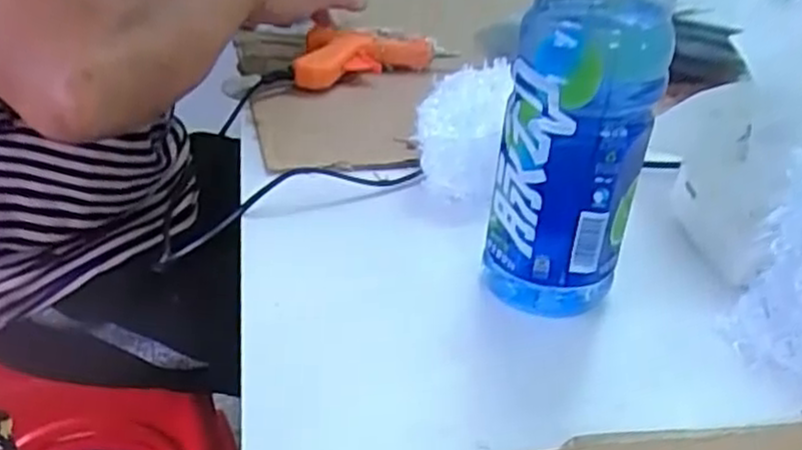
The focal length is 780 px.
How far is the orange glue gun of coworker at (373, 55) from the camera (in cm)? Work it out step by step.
Edge pixels: (293, 60), (434, 60)
Real size ~ 12.5 cm
Apparent size = 434 - 293 = 141 px
Distance from the camera = focal length * real size / apparent size = 780 * 12.5 / 141 = 69.1 cm
